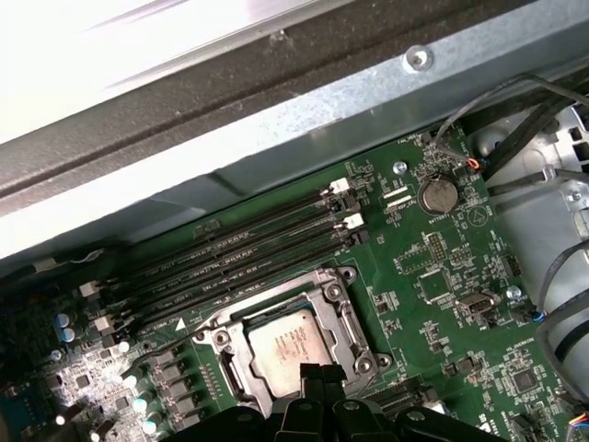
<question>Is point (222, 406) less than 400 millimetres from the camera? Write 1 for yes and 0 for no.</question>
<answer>1</answer>
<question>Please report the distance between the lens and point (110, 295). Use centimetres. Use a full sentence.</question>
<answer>From where the picture was taken, point (110, 295) is about 20.3 centimetres away.</answer>
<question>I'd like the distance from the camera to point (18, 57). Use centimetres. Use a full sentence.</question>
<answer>The depth of point (18, 57) is 23.0 centimetres.</answer>
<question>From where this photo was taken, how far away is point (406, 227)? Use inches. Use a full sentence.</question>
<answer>From where the picture was taken, point (406, 227) is about 8.5 inches away.</answer>
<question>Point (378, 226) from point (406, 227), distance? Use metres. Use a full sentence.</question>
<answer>Point (406, 227) lies at a distance from point (378, 226) of about 0.016 metres.</answer>
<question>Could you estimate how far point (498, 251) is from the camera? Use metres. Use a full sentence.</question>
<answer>Along the camera's viewing axis, point (498, 251) is 0.216 metres out.</answer>
